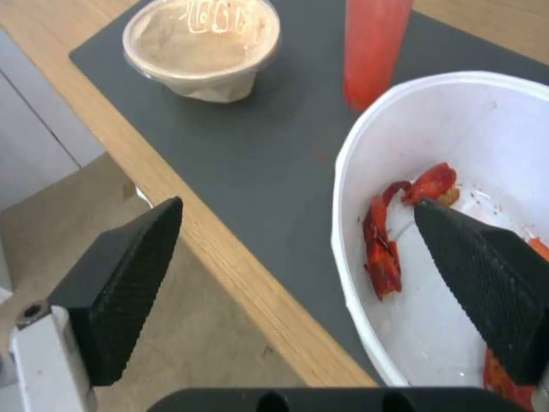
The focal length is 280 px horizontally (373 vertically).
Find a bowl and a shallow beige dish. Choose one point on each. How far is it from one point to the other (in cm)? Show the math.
Bowl: pixel (481, 122), depth ≈ 25.5 cm
Shallow beige dish: pixel (205, 47), depth ≈ 40.5 cm
Difference in the image plane ≈ 31.6 cm
Depth difference = 40.5 - 25.5 = 15.0 cm
Total distance = √(difference in the image plane² + depth difference²) = √(31.6² + 15.0²) = 35.0 cm
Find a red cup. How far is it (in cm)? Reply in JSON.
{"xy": [376, 23], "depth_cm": 27.7}
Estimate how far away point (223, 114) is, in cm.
38.3
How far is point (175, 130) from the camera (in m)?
0.379
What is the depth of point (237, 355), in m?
1.030
